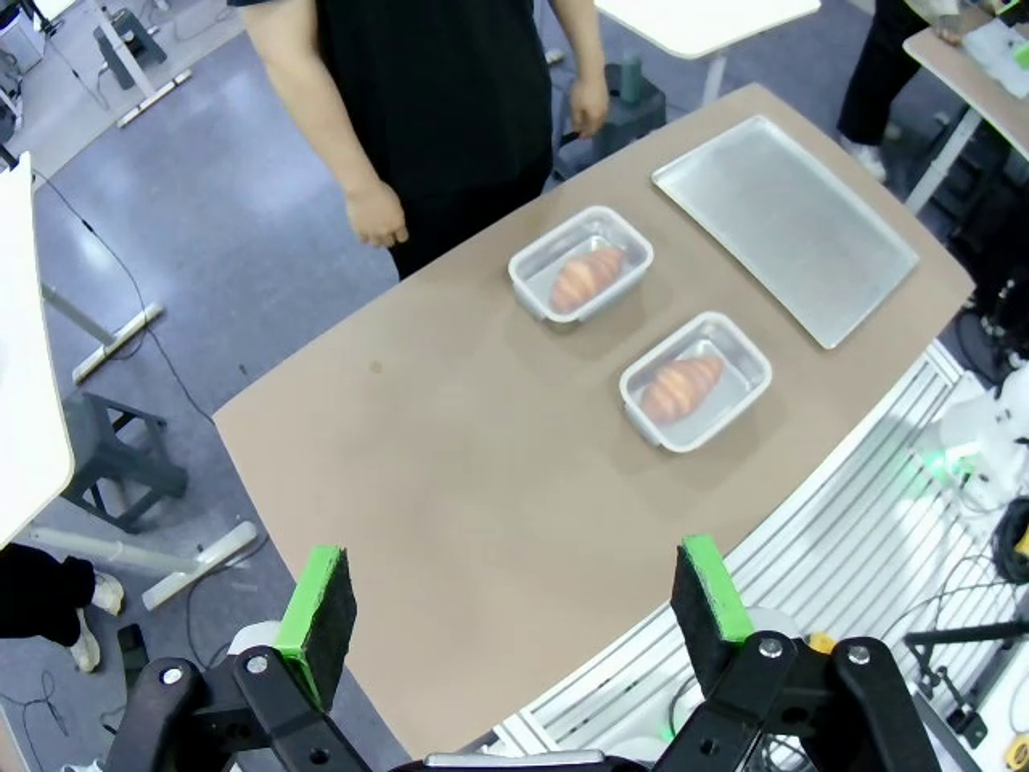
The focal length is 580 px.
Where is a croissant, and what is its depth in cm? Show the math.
Location: (684, 381)
Edge pixels: (663, 367), (700, 403)
Size in the image = √((700 − 663)² + (403 − 367)²) = 52 px
Physical size ≈ 7.0 cm
Distance = focal length × physical size ÷ size in the image = 580 × 7.0 ÷ 52 = 78.1 cm
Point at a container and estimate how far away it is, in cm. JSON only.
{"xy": [709, 336], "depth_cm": 78.7}
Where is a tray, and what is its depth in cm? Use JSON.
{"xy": [801, 232], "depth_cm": 87.0}
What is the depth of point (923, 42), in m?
1.268
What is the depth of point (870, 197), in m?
0.896
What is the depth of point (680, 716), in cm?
73.7
